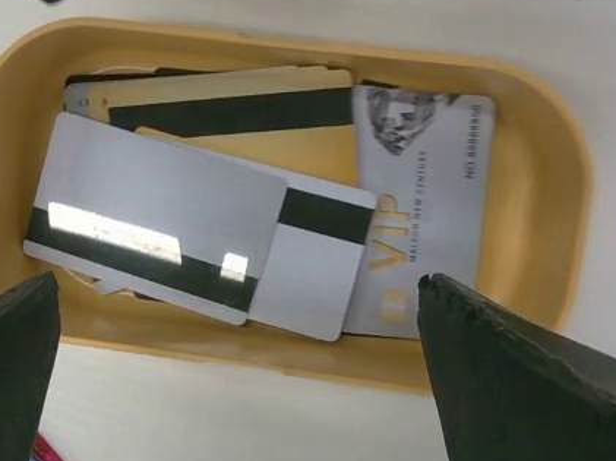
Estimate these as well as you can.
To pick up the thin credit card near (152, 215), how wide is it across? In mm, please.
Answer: ~53 millimeters.
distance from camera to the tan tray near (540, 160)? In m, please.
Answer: ~0.208 meters.
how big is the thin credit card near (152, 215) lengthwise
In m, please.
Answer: ~0.085 meters.
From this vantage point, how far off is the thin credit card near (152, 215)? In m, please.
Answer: ~0.224 meters.
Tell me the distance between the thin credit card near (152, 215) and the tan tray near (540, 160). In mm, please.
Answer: ~132 millimeters.
